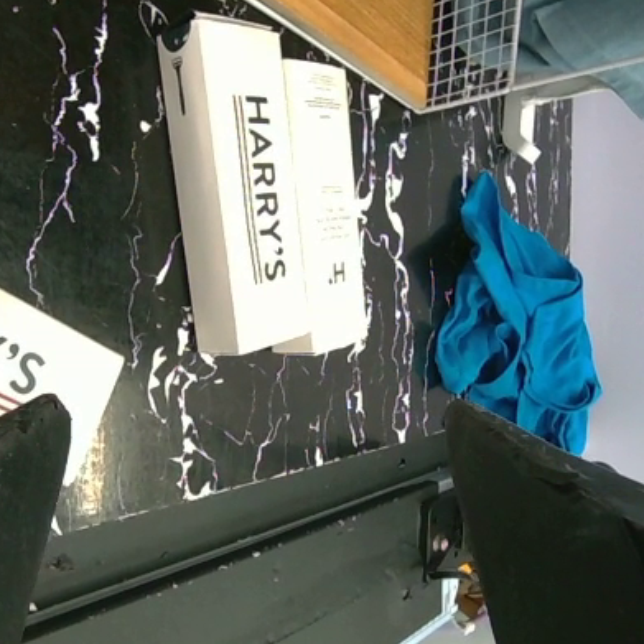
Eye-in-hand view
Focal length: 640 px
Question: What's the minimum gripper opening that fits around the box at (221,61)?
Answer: Roughly 6.3 cm

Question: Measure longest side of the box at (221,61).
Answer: Roughly 16.6 cm

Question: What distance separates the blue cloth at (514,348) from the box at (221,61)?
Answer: Roughly 37.1 cm

